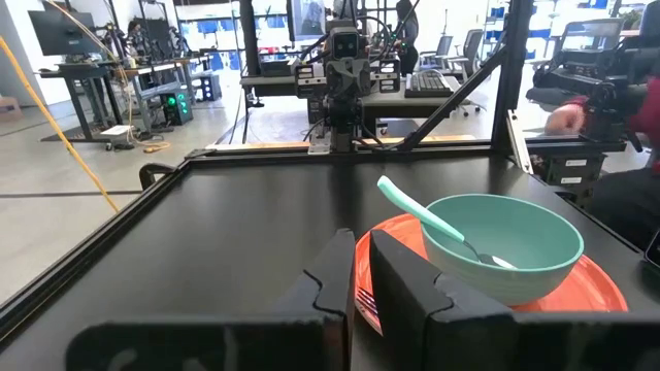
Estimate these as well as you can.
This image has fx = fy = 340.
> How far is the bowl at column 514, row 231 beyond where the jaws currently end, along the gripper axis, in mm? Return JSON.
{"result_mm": 249}
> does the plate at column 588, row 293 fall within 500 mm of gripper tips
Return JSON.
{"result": true}
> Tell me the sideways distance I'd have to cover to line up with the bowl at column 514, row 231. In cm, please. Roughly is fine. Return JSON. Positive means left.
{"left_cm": -20}
